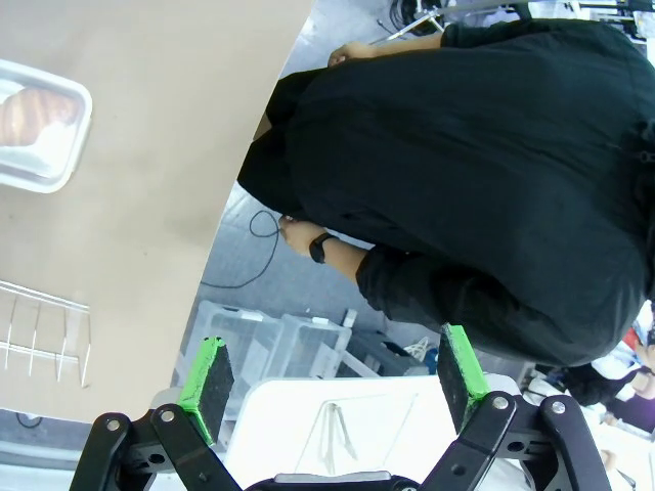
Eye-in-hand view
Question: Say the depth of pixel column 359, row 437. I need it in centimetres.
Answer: 92.5 cm

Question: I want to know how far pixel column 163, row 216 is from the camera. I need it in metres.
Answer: 0.496 m

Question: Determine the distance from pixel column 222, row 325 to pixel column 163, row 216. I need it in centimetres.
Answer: 112.0 cm

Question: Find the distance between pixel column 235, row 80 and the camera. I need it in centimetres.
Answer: 50.4 cm

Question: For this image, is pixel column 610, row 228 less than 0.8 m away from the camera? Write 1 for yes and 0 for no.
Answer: 1

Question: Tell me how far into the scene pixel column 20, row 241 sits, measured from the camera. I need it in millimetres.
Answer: 374 mm

